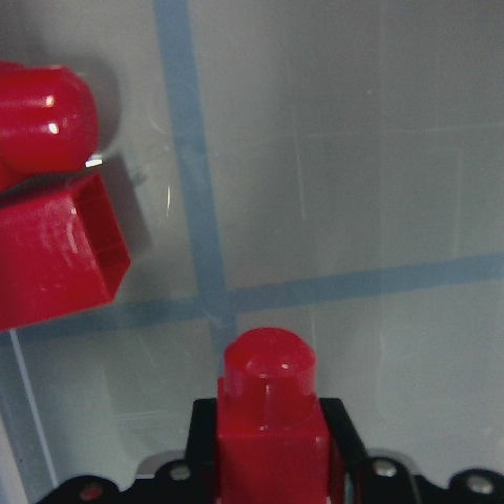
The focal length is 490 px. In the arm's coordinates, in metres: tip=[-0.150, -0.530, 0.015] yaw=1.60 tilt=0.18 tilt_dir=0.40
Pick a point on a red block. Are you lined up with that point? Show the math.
Red block: at (43, 256)
Where the gripper would land: (267, 428)
Offset right in the picture: about -0.059 m
Offset up in the picture: about 0.066 m
Picture right, in the arm's axes = (cos(yaw), sin(yaw)) = (cos(1.60), sin(1.60)) = (-0.029, 1.000)
Picture up, in the arm's axes = (-sin(yaw), cos(yaw)) = (-1.000, -0.029)
Move = offset right * picture right + offset up * picture up = -0.059 * (-0.029, 1.000) + 0.066 * (-1.000, -0.029) = (-0.064, -0.061) m
Target = tip + move = (-0.150, -0.530) + (-0.064, -0.061) = (-0.214, -0.591) m
Distance to move = sqrt((-0.064)^2 + (-0.061)^2) = 0.088 m
Lined up (within 0.02 m)? 0.088 >= 0.02, so no
